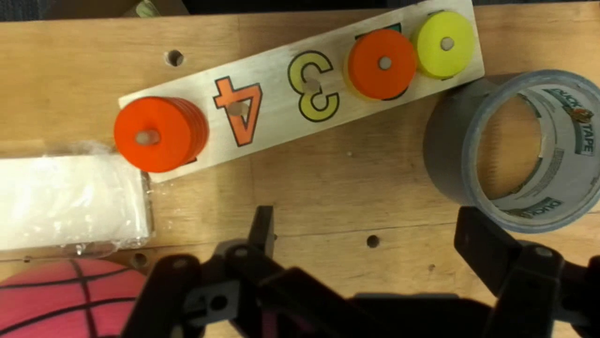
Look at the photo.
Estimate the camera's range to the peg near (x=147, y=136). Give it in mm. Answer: 157 mm
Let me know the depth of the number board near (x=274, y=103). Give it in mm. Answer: 202 mm
